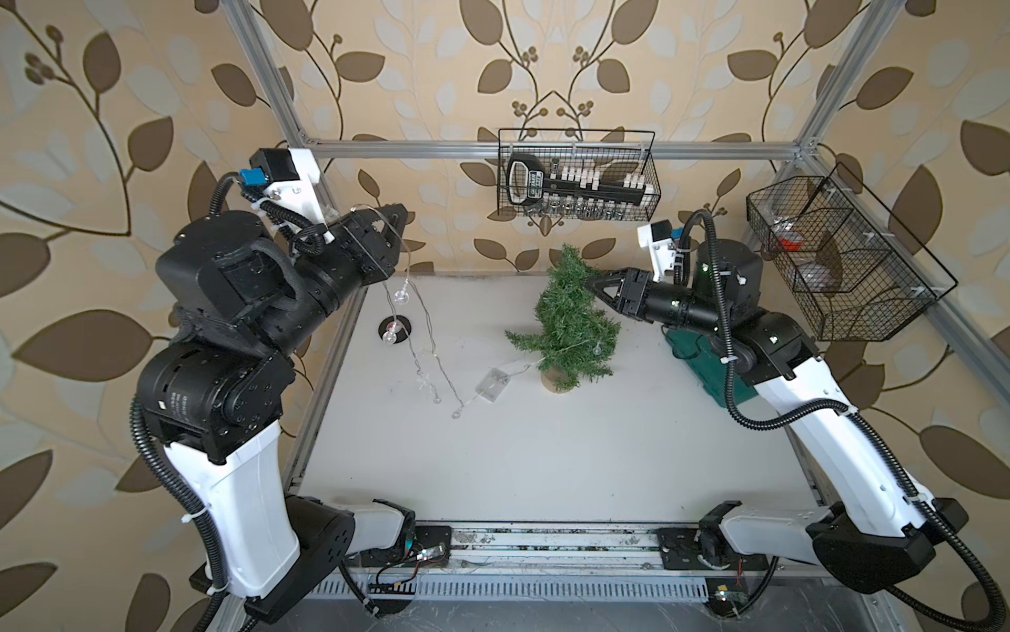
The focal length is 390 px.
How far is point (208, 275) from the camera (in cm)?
25.6
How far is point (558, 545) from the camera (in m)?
0.765
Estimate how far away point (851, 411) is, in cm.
40.1
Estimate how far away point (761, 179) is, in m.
1.013
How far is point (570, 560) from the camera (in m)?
0.743
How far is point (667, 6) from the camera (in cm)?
73.9
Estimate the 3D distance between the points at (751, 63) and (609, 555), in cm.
103.9
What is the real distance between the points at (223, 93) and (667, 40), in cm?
86.3
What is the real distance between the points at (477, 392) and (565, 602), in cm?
46.4
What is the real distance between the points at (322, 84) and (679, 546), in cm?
121.0
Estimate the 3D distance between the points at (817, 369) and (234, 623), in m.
0.997
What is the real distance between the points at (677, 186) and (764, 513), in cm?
78.6
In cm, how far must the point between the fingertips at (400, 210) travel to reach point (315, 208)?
10.7
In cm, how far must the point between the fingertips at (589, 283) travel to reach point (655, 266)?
10.9
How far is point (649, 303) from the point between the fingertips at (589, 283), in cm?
11.0
